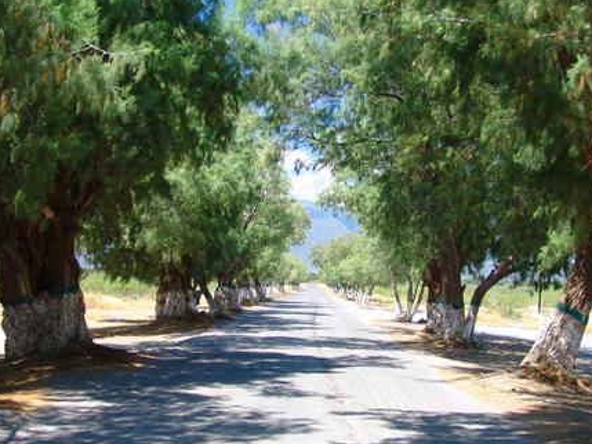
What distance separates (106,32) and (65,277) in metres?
6.08

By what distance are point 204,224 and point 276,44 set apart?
9955 millimetres

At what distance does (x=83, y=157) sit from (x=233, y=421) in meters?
5.60

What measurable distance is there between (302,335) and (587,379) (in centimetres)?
1710

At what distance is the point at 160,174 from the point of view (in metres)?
16.8

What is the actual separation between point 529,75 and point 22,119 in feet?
26.8

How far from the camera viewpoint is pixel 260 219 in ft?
165

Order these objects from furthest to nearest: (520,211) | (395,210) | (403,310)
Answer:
(403,310), (395,210), (520,211)

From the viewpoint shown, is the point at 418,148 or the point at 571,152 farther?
the point at 418,148

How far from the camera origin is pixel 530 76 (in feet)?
28.2

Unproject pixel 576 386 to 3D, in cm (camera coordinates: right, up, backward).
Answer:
(571, -336, -1766)

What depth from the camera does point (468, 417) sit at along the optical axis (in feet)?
41.6

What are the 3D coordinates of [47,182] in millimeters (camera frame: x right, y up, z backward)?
(-3883, 617, -13817)

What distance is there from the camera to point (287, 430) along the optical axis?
34.7 ft

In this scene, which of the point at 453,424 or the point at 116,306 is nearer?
the point at 453,424

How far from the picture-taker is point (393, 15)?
1354cm

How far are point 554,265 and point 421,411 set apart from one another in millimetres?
10105

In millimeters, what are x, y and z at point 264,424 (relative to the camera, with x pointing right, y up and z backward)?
(-398, -2558, -11102)

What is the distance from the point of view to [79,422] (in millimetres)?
10965

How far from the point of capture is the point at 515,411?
44.6 feet

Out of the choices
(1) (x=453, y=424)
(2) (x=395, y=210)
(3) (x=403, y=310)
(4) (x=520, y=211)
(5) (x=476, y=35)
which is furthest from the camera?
(3) (x=403, y=310)

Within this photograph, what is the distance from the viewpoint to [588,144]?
9518 millimetres

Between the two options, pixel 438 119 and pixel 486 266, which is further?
pixel 486 266
